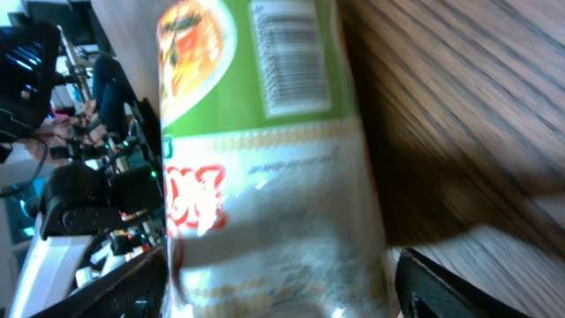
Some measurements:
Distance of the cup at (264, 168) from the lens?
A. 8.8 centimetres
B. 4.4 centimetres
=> A
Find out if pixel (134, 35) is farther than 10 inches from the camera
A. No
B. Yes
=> B
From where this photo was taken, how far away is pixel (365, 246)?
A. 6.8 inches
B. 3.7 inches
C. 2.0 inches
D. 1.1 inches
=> B
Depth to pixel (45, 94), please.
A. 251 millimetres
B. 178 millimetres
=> A
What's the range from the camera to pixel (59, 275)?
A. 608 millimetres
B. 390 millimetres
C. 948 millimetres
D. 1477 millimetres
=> B
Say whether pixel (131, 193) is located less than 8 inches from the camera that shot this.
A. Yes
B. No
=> B
